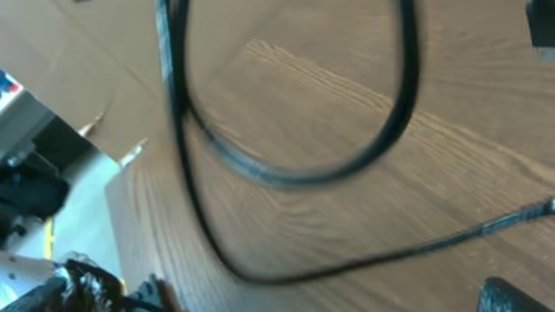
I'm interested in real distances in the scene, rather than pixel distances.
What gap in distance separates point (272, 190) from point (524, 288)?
13.20 inches

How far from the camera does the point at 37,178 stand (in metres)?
3.539

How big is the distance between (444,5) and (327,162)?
0.902ft

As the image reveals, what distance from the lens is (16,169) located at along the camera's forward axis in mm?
3489

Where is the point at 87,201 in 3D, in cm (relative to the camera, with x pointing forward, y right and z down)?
(321.6, -119.7, 28.1)

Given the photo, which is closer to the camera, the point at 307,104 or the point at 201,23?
the point at 307,104

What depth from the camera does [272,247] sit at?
570mm

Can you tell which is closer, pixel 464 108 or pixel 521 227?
pixel 521 227

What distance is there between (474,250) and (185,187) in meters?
0.488

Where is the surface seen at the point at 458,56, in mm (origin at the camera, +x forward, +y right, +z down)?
(573, 213, -117)

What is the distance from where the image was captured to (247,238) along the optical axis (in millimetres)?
609

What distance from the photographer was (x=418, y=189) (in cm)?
48.7

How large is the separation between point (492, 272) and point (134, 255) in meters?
0.527

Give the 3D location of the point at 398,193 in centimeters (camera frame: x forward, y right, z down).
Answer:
(50.0, 12.1, 3.7)

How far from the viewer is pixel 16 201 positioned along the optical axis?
3.415 m

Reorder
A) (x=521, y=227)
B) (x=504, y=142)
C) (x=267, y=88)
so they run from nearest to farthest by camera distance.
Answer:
(x=521, y=227) < (x=504, y=142) < (x=267, y=88)

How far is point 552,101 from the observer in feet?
1.474

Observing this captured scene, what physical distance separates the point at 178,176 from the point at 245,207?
217 mm

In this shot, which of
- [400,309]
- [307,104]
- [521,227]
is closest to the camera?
[521,227]

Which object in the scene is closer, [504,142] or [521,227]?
[521,227]

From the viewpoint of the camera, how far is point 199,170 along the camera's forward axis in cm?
79.6

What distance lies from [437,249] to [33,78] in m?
0.772

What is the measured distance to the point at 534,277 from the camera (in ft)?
1.199
